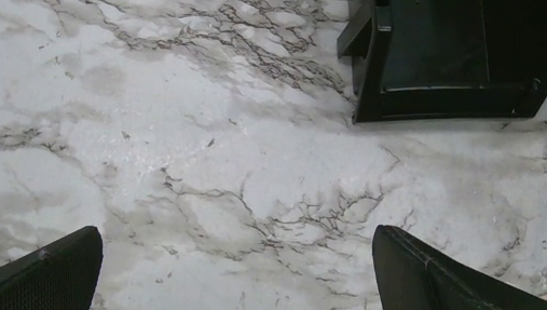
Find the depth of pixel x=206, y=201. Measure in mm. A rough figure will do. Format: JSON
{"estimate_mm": 303}
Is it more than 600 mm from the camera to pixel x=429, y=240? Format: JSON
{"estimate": false}
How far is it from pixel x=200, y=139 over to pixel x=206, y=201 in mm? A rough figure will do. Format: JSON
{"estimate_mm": 41}
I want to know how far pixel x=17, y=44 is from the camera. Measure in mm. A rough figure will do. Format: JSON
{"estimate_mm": 301}
